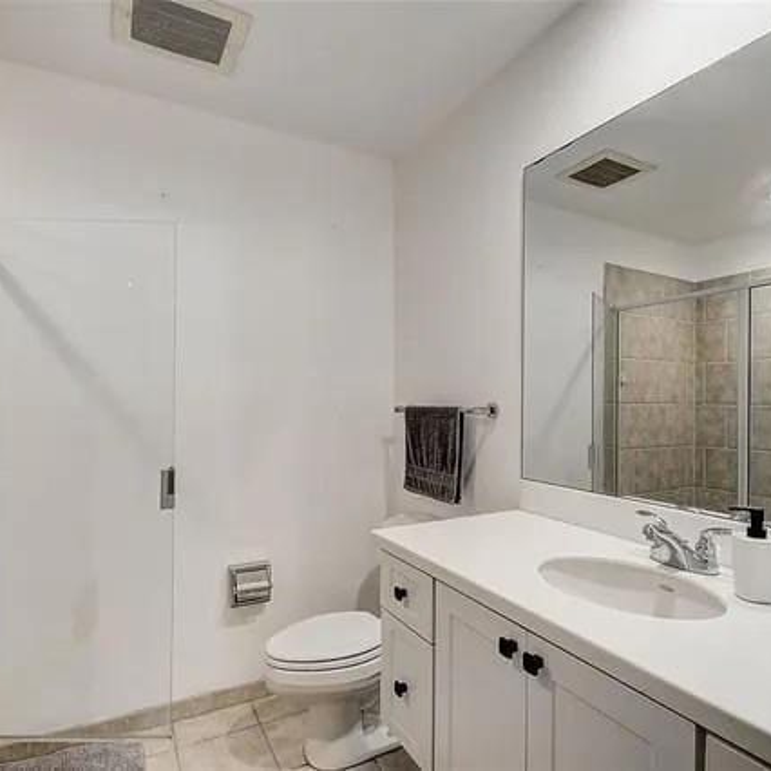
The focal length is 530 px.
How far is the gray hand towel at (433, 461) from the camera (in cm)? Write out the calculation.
Endpoints: (436, 405), (436, 500)
True span ≈ 38.0 cm
Apparent span = 500 - 405 = 95 px
Distance = focal length × true span / apparent span = 530 × 38.0 / 95 = 212.0 cm
